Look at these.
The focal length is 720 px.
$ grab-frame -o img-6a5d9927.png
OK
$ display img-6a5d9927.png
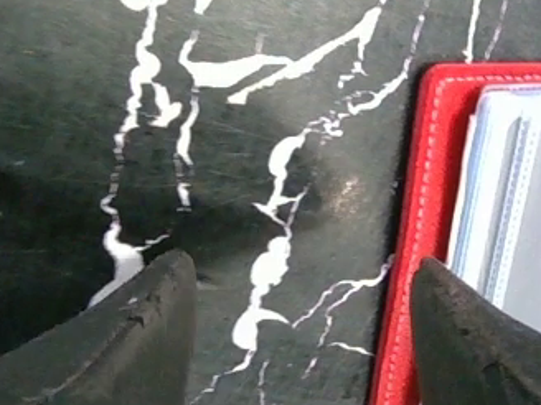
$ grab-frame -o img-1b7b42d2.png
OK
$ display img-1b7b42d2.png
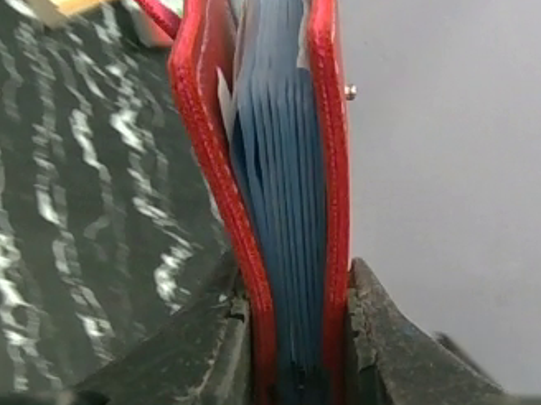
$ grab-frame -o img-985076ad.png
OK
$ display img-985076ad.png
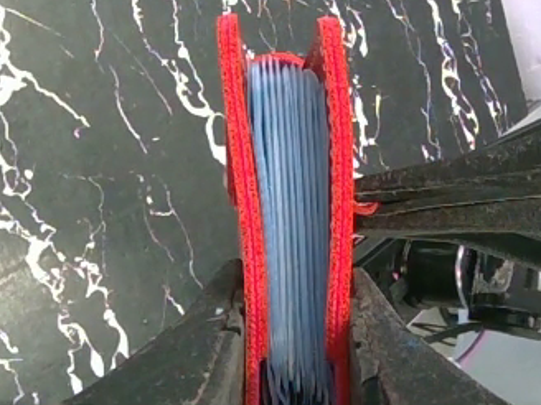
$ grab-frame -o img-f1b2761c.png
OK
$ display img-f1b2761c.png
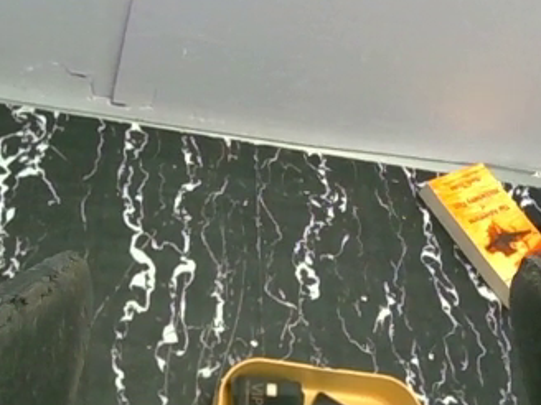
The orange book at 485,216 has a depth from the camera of 33.5 in.
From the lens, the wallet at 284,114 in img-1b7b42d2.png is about 4.2 in away.
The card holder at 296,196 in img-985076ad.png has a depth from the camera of 4.6 in.
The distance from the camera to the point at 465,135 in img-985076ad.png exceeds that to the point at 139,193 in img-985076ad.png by 8.8 in.
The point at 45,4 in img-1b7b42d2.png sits 25.0 in from the camera.
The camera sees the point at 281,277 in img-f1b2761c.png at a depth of 29.0 in.
